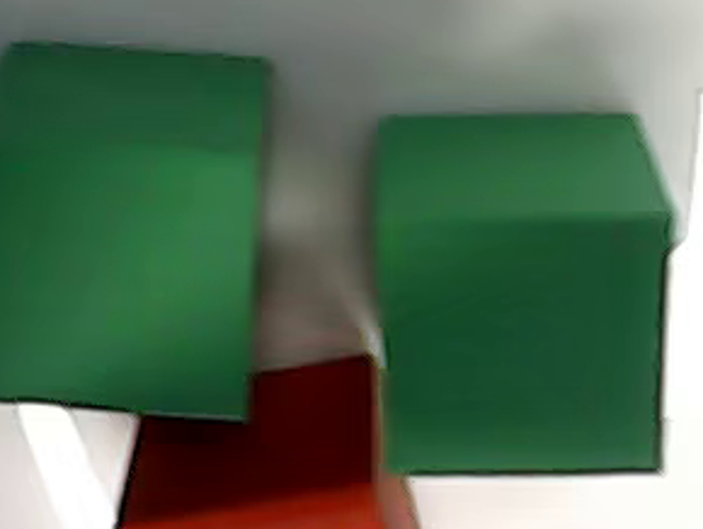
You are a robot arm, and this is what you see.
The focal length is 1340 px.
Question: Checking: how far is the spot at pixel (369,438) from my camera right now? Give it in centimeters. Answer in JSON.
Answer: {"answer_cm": 10.8}

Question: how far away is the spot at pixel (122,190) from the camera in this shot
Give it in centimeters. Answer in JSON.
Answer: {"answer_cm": 9.0}

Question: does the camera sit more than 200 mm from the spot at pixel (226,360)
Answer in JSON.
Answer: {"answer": false}

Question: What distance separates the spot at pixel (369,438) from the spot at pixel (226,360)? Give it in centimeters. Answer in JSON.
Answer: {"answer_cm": 1.9}

